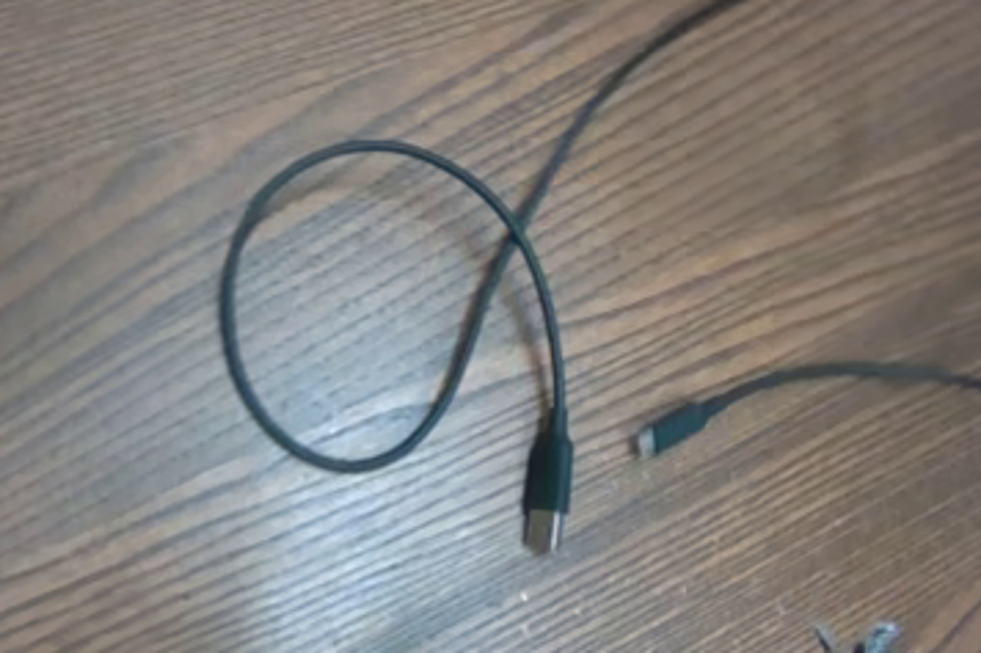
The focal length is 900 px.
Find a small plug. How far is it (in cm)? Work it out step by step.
Location: (552, 450)
Edge pixels: (540, 549), (555, 429)
Apparent span = sqrt((555 - 540)^2 + (549 - 429)^2) = 121 px
Actual span ≈ 4.3 cm
Distance = focal length * actual span / apparent span = 900 * 4.3 / 121 = 32.0 cm
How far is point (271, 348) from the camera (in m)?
0.317
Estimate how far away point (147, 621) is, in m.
0.286
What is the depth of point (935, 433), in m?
0.360
